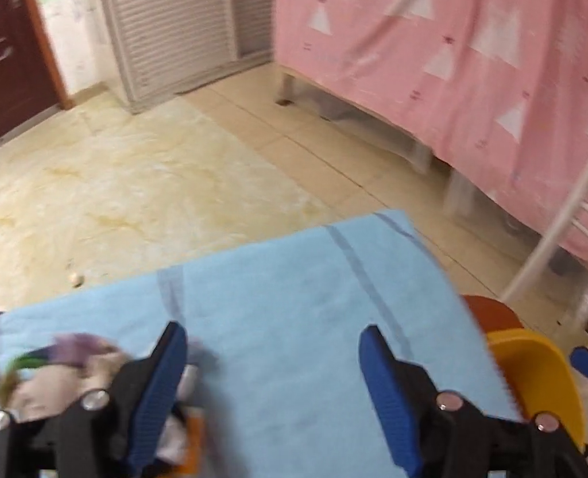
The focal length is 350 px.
(1) Could you estimate how far the surface at [376, 197] is from the camera? Give it in centimeters.
Solution: about 149 centimeters
(2) Could you estimate how far the small scrap at pixel [76, 278] is from the camera? Give it in centimeters.
Solution: about 120 centimeters
(3) Tell me the distance from the viewpoint to the bin at pixel [537, 380]. Give it in centimeters.
Solution: about 41 centimeters
(4) what is distance of the surface at [515, 295] to the camera
Give it in centimeters.
Solution: about 67 centimeters
(5) What distance is there between the surface at [96, 250] and the surface at [516, 118]? Give it in centimeters.
Solution: about 166 centimeters
(6) Depth estimate for the surface at [96, 250], please. Give it in centimeters.
Solution: about 128 centimeters
